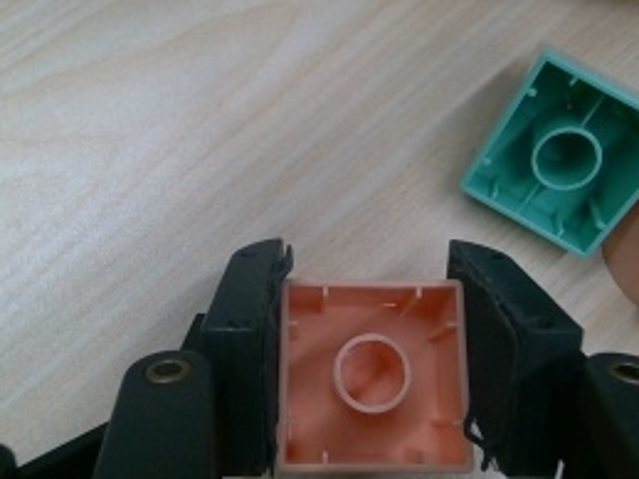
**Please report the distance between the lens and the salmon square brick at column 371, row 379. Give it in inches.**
Roughly 3.5 in

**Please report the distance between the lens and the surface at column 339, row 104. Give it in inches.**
Roughly 5.2 in

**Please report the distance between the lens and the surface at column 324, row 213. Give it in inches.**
Roughly 4.8 in

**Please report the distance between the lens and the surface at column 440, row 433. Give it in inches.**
Roughly 3.3 in

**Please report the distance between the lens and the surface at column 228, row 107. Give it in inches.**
Roughly 5.1 in

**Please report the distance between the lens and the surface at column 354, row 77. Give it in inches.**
Roughly 5.3 in

